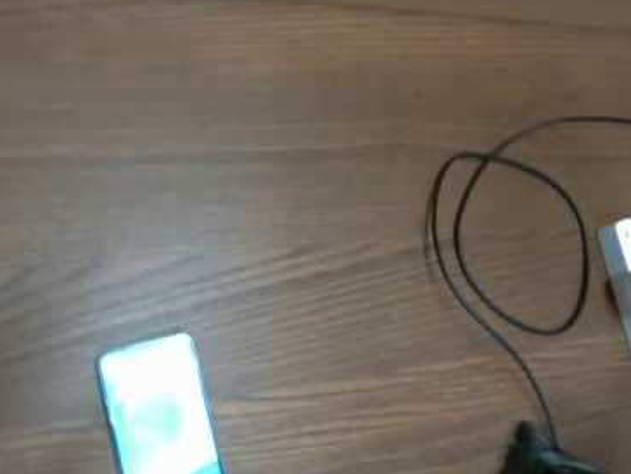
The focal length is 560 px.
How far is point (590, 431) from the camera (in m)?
0.56
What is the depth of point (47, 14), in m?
0.49
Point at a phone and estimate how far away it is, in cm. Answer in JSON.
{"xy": [151, 379], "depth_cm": 43.5}
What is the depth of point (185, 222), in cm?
48.1
